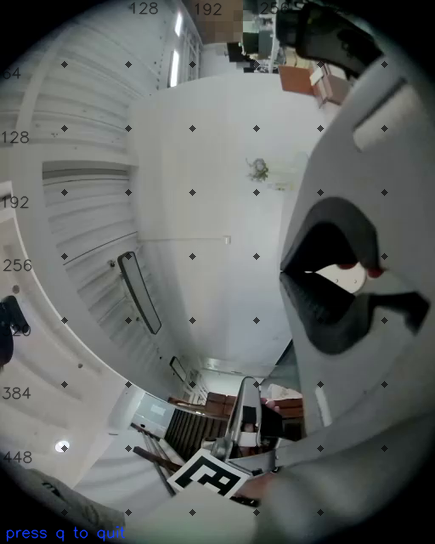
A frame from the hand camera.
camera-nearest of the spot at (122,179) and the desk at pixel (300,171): The desk at pixel (300,171)
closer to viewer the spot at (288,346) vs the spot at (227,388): The spot at (288,346)
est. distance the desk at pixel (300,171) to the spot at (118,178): 75.4 in
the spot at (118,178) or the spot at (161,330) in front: The spot at (118,178)
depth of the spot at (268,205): 45.4 in
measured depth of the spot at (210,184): 46.1 in
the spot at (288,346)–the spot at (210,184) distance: 115.7 in
